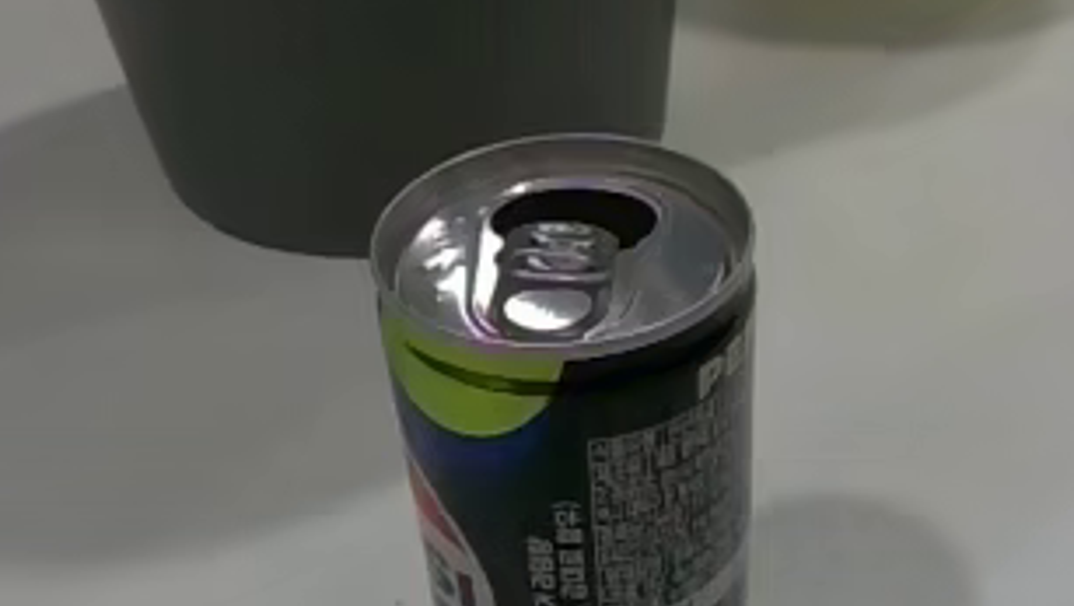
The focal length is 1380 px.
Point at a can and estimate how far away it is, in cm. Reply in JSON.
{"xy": [571, 376], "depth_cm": 17.2}
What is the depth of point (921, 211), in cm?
37.7
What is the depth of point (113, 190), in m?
0.409
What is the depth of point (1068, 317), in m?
0.340
